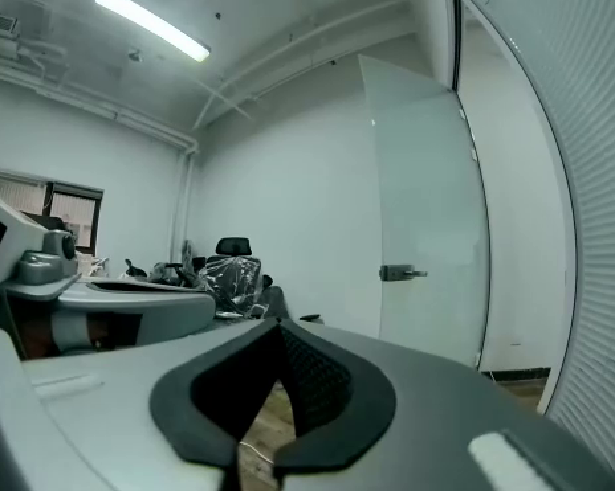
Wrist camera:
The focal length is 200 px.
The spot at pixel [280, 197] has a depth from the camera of 213 cm.
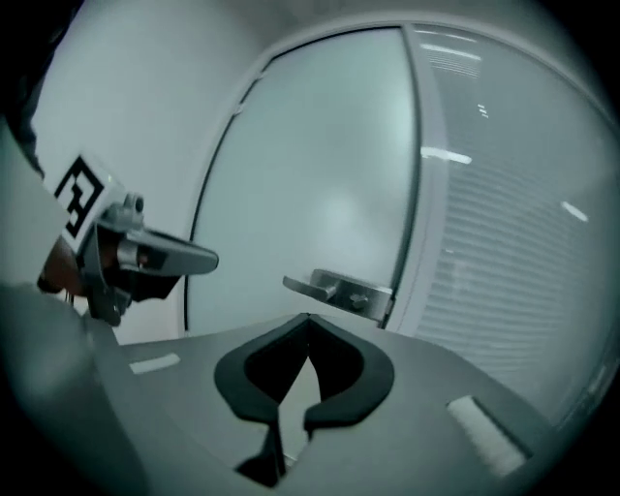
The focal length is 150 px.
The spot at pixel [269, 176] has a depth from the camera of 42 cm.
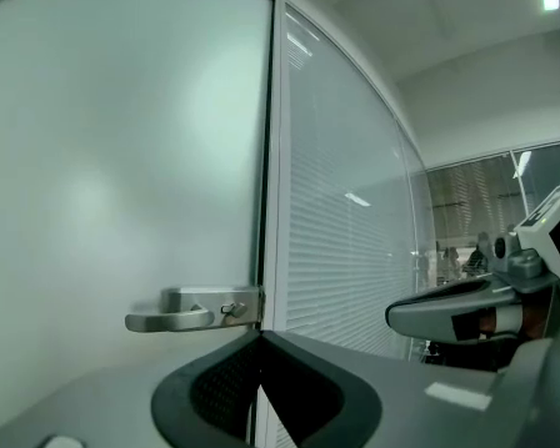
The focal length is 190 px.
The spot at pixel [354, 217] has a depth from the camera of 59 cm.
